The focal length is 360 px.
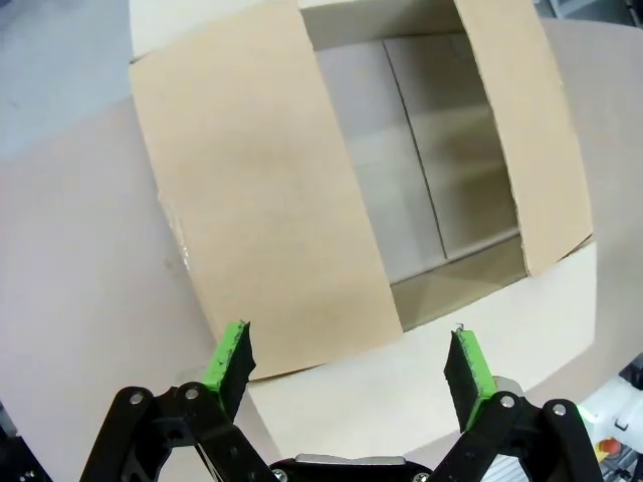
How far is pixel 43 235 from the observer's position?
305 mm

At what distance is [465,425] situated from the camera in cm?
10.7

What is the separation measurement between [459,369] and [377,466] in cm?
6.0

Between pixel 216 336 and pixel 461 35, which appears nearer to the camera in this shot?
pixel 216 336

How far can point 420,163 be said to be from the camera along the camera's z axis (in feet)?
1.168

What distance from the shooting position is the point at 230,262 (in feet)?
0.769

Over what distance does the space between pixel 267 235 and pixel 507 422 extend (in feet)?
0.585

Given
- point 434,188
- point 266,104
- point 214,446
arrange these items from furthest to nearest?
point 434,188 > point 266,104 > point 214,446

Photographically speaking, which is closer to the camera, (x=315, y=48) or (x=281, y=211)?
(x=281, y=211)

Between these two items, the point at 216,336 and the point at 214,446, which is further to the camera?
the point at 216,336

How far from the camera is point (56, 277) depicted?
0.312 m

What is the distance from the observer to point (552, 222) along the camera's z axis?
0.257 metres

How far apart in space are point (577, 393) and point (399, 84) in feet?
1.758

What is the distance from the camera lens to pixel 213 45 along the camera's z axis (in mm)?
208

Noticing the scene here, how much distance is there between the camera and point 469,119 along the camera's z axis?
35.8cm

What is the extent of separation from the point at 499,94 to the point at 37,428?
2.002ft

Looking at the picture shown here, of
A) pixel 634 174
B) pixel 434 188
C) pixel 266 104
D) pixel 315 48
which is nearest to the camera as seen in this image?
pixel 266 104

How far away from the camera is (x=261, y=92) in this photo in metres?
0.211

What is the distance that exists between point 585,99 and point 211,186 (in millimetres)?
503

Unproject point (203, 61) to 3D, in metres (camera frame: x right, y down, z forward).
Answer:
(-0.078, -0.121, 0.210)

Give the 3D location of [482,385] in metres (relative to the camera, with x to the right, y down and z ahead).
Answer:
(0.051, 0.044, 0.103)

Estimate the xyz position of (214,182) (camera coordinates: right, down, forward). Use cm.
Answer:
(-6.9, -4.1, 22.4)

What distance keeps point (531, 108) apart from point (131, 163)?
35.9 cm
